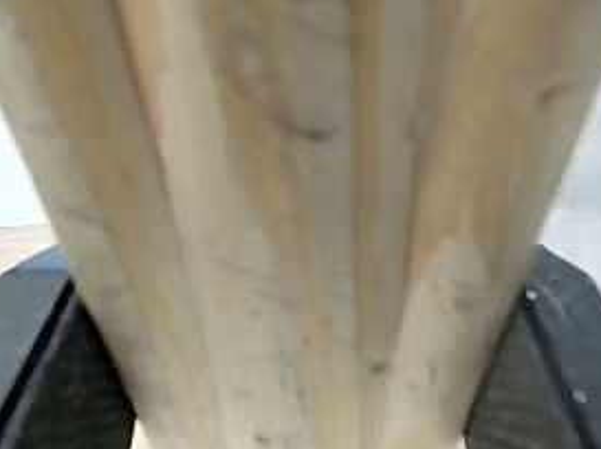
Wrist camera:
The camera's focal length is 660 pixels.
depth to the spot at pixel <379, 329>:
2.6 inches
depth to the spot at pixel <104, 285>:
2.6 inches
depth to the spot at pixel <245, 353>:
2.7 inches
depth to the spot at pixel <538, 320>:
2.5 inches
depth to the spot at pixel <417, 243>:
2.4 inches
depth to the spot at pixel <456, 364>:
2.8 inches
